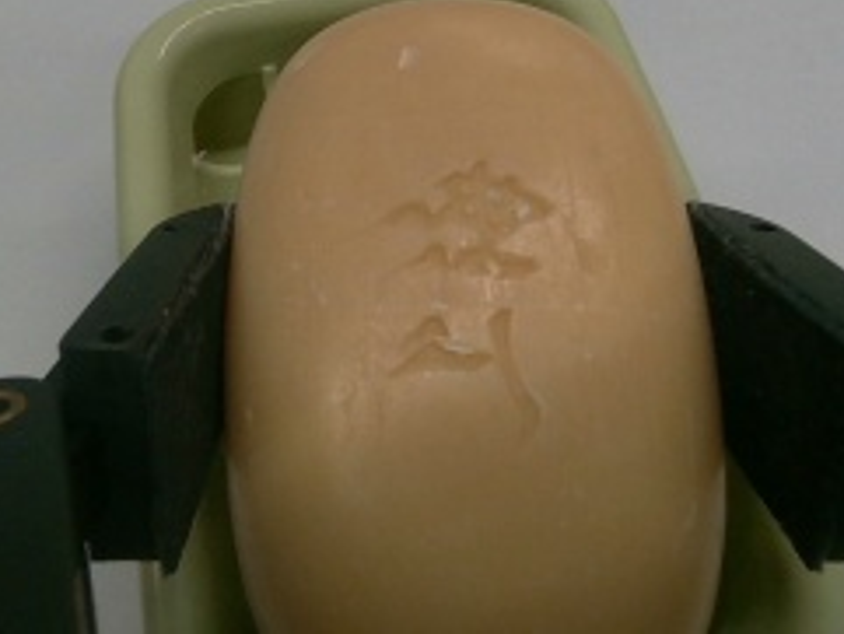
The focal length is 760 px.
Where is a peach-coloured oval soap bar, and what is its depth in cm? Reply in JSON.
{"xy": [478, 450], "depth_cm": 7.1}
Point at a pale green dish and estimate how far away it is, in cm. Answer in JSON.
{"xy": [204, 61], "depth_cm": 12.9}
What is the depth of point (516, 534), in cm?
6.9
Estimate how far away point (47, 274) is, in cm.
14.2
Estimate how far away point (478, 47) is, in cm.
8.9
